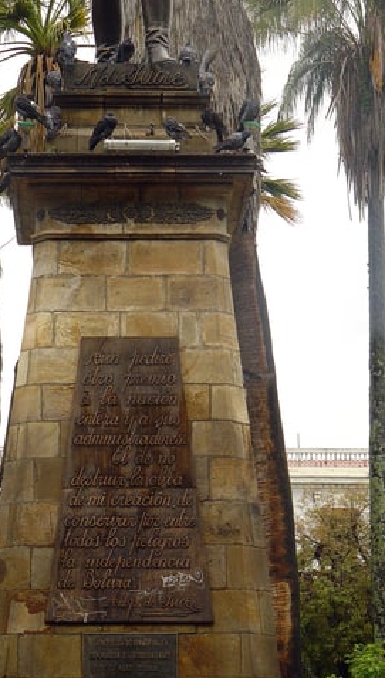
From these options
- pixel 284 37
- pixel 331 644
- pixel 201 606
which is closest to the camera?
pixel 201 606

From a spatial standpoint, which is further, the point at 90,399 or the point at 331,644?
the point at 331,644

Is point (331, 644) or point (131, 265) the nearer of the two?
point (131, 265)

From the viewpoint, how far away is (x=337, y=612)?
180 feet

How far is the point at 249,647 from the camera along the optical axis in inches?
552

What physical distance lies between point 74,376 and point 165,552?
1.29 metres

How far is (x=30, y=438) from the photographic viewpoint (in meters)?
14.5

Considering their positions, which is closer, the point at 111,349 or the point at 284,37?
the point at 111,349

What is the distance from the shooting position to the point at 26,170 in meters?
14.9

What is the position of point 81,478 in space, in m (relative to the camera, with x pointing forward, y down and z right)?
(14.27, 0.85, -0.68)

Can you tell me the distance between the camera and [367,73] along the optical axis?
35.5 m

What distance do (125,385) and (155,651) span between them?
1710 mm

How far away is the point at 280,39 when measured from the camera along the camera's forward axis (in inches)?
1441

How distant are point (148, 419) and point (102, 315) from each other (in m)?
0.75

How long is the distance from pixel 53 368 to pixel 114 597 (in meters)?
1.55

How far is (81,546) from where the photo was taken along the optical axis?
46.3 ft

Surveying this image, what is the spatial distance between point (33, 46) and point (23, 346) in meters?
16.7

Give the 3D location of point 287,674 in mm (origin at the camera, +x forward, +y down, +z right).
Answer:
(27923, 4009, 1136)

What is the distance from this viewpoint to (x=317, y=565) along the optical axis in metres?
56.4

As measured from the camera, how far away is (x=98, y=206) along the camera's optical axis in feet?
49.3

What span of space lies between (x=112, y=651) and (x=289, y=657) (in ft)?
46.9

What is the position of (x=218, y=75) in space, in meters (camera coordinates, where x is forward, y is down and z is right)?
(28.69, -3.22, 0.31)

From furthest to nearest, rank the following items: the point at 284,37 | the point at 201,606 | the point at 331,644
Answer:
the point at 331,644 → the point at 284,37 → the point at 201,606
